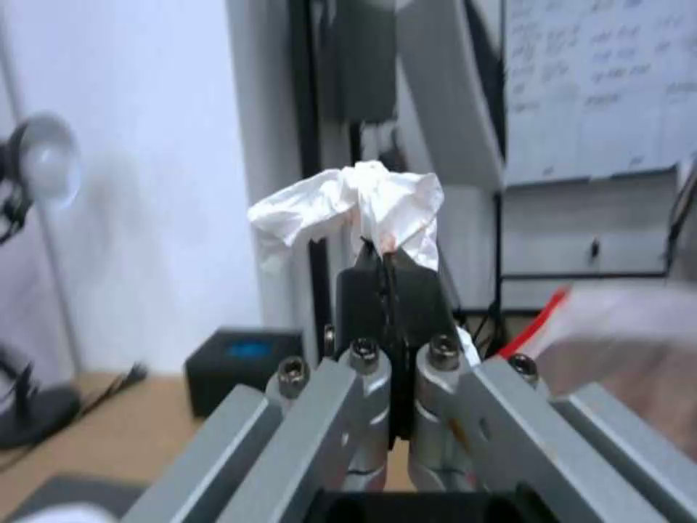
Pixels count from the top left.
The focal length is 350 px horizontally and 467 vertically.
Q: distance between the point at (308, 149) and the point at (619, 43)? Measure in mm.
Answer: Straight line: 2468mm.
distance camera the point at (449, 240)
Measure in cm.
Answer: The depth is 277.0cm.
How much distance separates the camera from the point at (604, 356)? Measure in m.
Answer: Around 0.260m.
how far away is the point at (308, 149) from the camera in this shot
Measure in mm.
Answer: Maybe 778mm.
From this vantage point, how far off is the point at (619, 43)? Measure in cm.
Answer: 222.0cm from the camera.
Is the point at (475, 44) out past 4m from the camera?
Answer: no
